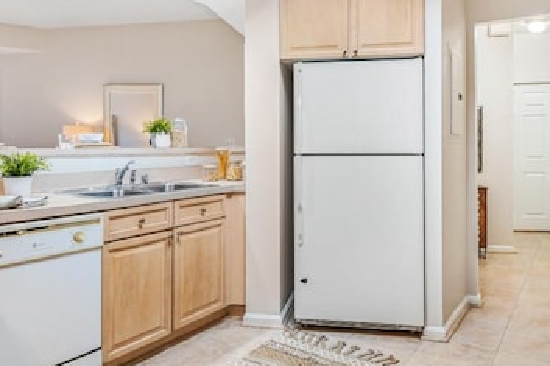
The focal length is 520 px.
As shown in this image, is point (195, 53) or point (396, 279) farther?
point (195, 53)

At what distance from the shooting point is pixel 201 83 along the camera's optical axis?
588 centimetres

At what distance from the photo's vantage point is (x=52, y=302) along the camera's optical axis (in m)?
2.35

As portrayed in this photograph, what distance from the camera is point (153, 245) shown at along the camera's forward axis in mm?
2874

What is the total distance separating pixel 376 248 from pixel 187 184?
1.41 m

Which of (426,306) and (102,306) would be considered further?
(426,306)

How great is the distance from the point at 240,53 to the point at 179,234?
3.17 meters

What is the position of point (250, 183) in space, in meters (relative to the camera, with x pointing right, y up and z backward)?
(-0.16, 0.01, -3.40)

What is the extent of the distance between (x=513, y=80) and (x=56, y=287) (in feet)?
18.7

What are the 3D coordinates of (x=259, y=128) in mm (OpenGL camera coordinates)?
(-97, 356, -3355)

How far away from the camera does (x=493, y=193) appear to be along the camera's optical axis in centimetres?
566

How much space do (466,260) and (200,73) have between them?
141 inches

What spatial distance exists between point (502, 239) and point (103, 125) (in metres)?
4.71

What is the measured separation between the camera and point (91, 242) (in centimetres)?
252

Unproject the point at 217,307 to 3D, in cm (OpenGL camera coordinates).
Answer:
(-36, -78, -339)

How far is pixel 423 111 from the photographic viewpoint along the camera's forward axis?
3.02m

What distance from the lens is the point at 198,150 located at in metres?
4.14

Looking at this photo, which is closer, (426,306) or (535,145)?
(426,306)

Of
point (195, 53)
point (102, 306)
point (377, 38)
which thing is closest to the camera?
point (102, 306)

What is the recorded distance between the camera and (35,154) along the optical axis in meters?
2.87

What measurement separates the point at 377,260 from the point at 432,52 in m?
1.28

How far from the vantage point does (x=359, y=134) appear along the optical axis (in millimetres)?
3118

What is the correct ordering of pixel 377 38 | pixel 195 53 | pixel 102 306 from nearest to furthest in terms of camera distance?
1. pixel 102 306
2. pixel 377 38
3. pixel 195 53
